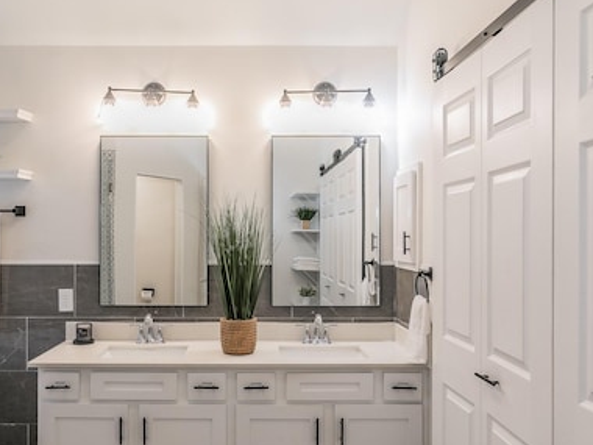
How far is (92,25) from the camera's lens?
2.88 m

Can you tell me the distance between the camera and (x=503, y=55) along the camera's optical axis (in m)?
1.80

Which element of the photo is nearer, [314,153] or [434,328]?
[434,328]

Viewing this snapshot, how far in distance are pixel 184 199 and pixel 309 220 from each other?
2.44ft

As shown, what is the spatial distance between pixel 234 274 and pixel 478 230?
1.31 metres

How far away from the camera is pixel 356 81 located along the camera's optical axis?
125 inches

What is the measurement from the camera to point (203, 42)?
3044 millimetres

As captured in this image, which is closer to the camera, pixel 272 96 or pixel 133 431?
pixel 133 431

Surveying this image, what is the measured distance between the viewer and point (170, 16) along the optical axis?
289 cm

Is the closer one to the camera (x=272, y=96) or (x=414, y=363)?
(x=414, y=363)

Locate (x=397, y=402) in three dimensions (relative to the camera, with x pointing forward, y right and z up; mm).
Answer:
(2619, 488, -889)

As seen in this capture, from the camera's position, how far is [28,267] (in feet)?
9.54

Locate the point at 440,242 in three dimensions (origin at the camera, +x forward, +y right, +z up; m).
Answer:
(2.29, 0.60, -0.09)

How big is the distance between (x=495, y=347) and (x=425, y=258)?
2.74ft

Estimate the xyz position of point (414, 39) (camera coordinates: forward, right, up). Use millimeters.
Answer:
(2889, 612, 968)

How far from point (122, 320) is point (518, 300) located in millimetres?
2167

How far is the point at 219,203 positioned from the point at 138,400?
3.90 feet

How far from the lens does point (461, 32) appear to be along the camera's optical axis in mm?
2252

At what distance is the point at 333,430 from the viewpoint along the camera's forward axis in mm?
2570

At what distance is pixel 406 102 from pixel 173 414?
208 cm

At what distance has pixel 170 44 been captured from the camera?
3033mm
